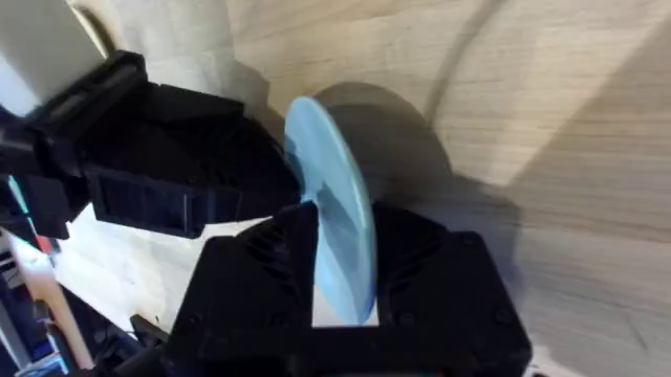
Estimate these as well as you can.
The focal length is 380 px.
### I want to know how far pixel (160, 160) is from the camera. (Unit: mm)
around 185 millimeters

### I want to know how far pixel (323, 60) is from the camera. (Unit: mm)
around 198 millimeters

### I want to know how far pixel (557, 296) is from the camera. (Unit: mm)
around 166 millimeters

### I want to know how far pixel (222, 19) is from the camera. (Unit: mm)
around 233 millimeters

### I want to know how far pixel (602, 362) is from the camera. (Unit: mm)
around 163 millimeters

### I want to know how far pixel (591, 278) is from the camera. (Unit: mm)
around 154 millimeters

